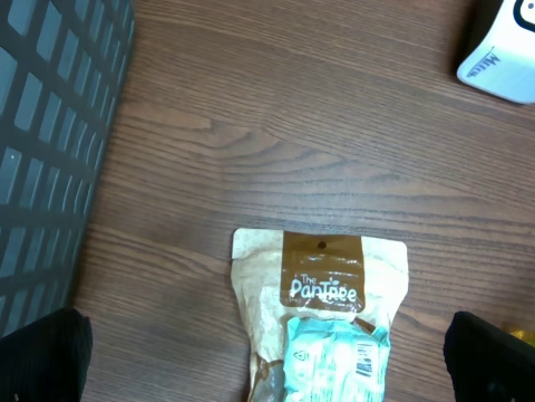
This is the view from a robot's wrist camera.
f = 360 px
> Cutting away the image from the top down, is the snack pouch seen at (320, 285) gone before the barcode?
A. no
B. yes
B
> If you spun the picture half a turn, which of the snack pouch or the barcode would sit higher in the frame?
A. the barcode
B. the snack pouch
A
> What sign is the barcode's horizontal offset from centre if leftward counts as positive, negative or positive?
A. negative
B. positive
A
